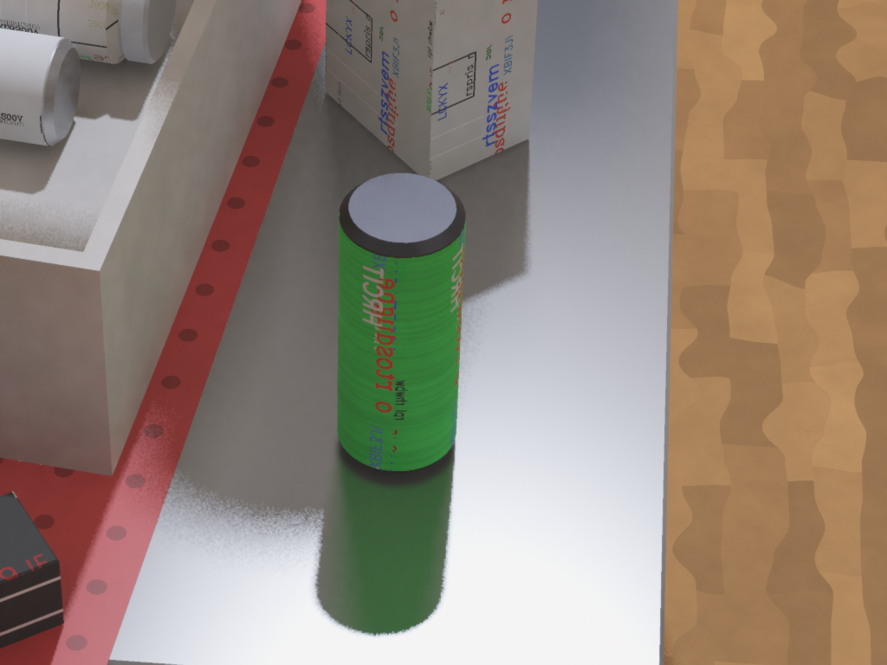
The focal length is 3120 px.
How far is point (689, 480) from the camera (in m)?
2.51
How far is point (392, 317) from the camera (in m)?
1.30
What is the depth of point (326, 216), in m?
1.50
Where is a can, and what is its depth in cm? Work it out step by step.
Location: (399, 321)
Endpoints: (337, 322), (460, 323)
Size in pixels = √((460 − 337)² + (323 − 322)²) = 123 px
Real size ≈ 5.2 cm
Depth = focal length × real size / size in pixels = 3120 × 5.2 / 123 = 131.9 cm
